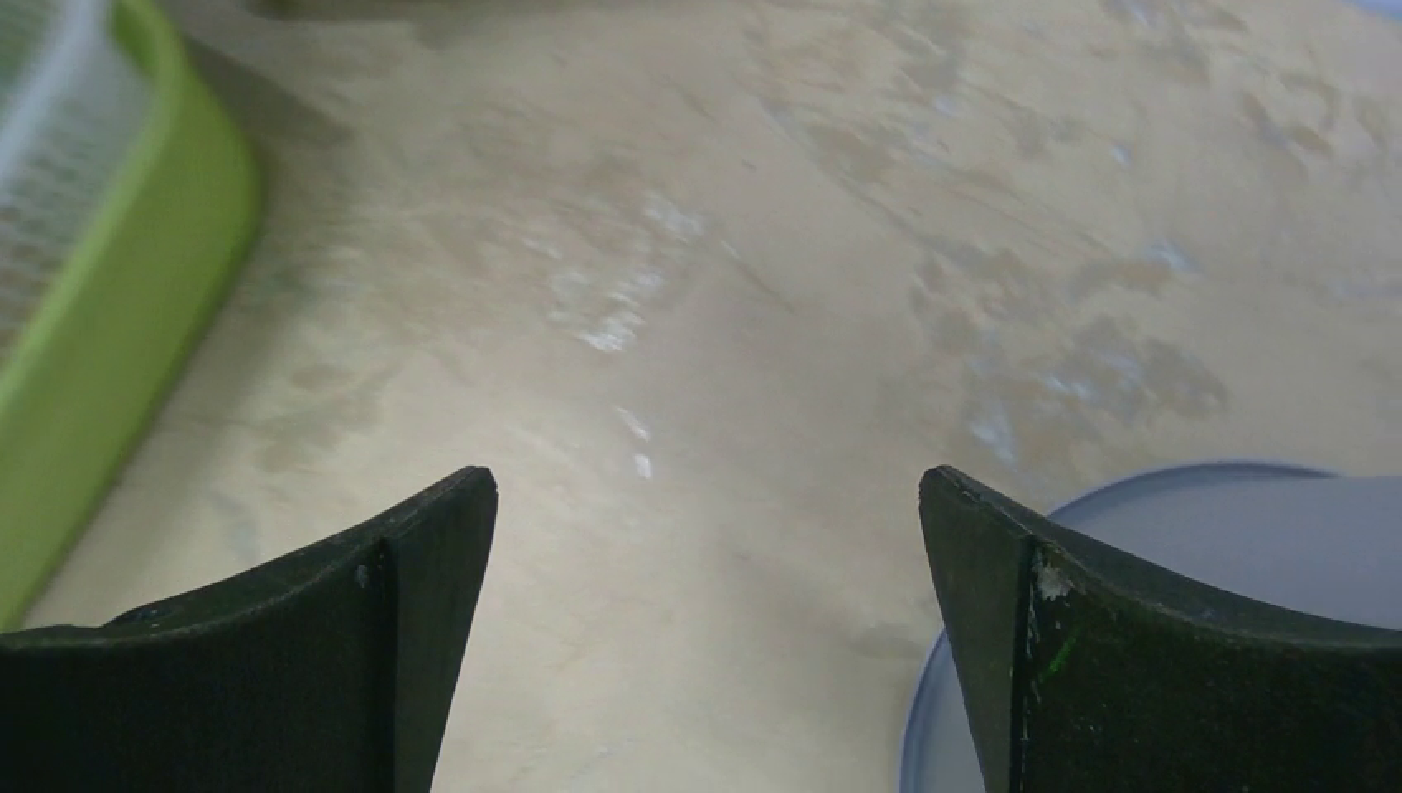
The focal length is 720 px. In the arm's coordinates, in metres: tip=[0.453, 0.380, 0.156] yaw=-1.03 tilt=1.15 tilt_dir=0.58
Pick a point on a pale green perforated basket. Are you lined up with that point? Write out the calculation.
Pale green perforated basket: pixel (133, 293)
Where the gripper would land if lowered vertically: (748, 534)
Error right in the picture ≈ -0.233 m
Error up in the picture ≈ 0.091 m
Picture right, in the arm's axes = (cos(yaw), sin(yaw)) = (cos(-1.03), sin(-1.03)) = (0.515, -0.857)
Picture up, in the arm's axes = (-sin(yaw), cos(yaw)) = (0.857, 0.515)
Move = error right × picture right + error up × picture up = -0.233 × (0.515, -0.857) + 0.091 × (0.857, 0.515) = (-0.042, 0.247) m
New position = tip + move = (0.453, 0.380) + (-0.042, 0.247) = (0.411, 0.627) m
Distance to move = √((-0.042)² + 0.247²) = 0.251 m
Lined up (within 0.02 m)? 0.251 ≥ 0.02, so no
